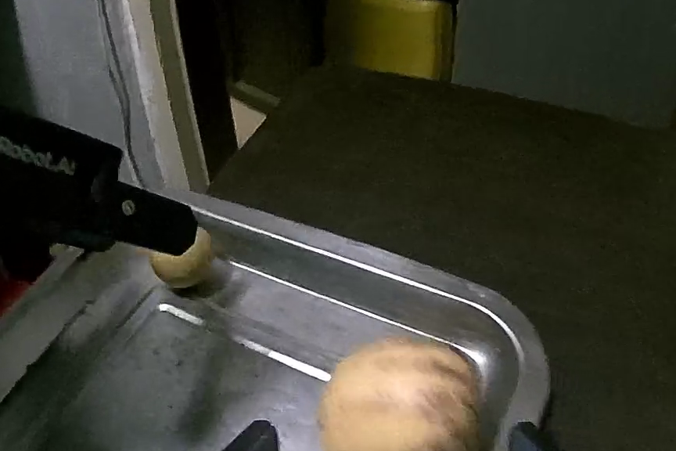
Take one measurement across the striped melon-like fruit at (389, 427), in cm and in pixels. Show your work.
True size ≈ 4.4 cm
Endpoints: (320, 440), (480, 412)
Size in the image = √((480 − 320)² + (440 − 412)²) = 162 px
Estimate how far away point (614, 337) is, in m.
0.23
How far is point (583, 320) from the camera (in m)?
0.23
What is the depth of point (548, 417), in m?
0.20
